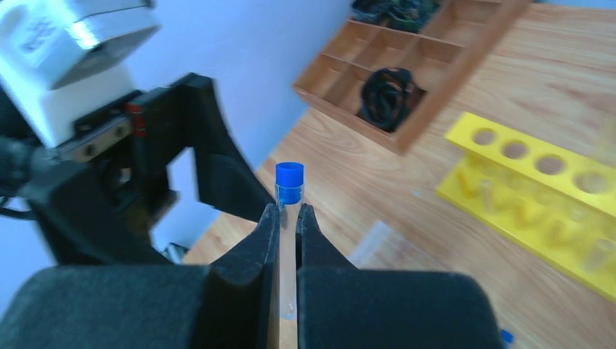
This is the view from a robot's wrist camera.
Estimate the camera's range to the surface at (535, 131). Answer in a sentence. I'd say 38.7 cm.
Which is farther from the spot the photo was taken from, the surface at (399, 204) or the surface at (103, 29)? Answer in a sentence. The surface at (399, 204) is further away.
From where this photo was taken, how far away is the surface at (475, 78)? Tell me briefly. 46.3 cm.
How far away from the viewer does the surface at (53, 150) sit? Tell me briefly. Roughly 14.4 cm from the viewpoint.
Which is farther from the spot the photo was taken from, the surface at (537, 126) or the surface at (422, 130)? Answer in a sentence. That would be the surface at (422, 130).
